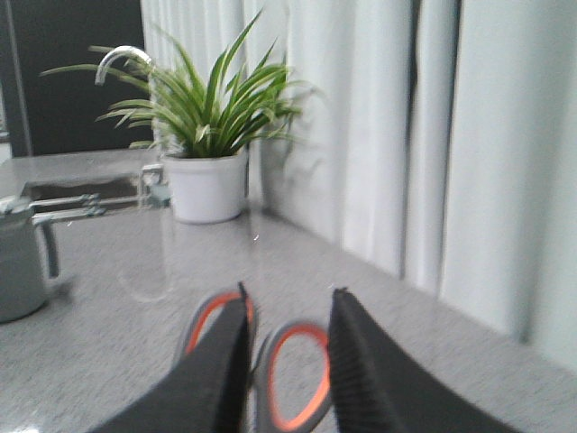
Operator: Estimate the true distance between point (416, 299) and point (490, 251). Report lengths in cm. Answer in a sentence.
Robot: A string stretched from point (416, 299) to point (490, 251) would measure 11.7 cm.
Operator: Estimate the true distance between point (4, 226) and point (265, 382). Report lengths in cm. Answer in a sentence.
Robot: A string stretched from point (4, 226) to point (265, 382) would measure 43.9 cm.
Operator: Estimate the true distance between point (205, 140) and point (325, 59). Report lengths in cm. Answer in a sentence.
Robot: A string stretched from point (205, 140) to point (325, 59) would measure 28.6 cm.
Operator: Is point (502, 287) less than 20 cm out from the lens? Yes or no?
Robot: no
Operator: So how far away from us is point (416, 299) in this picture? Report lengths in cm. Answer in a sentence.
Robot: From the lens, point (416, 299) is about 56.5 cm away.
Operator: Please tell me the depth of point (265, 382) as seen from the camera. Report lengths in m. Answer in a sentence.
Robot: Point (265, 382) sits 0.188 m from the camera.
